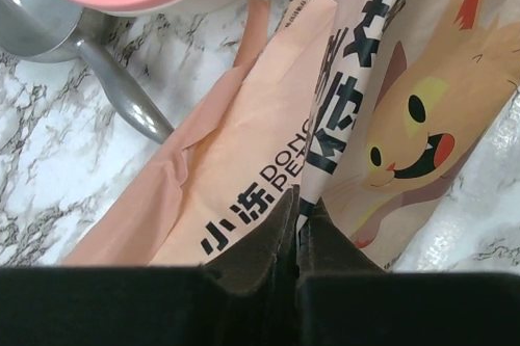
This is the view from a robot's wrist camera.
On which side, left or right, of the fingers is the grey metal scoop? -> Left, no doubt.
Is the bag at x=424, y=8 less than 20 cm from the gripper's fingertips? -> Yep
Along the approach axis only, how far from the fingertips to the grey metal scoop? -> 17.8 cm forward.
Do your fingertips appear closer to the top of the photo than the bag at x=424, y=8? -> Nope.
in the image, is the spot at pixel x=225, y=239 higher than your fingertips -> Nope.
